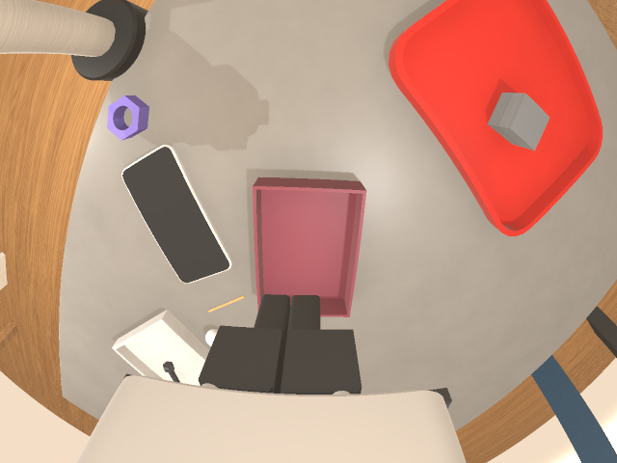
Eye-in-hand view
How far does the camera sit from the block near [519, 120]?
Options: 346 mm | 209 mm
209 mm
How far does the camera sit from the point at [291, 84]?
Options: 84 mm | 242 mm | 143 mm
242 mm
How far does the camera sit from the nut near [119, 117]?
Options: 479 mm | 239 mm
239 mm
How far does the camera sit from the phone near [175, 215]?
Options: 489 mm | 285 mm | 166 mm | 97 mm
285 mm
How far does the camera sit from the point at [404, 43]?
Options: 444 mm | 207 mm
207 mm
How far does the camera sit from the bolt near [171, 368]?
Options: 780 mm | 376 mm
376 mm
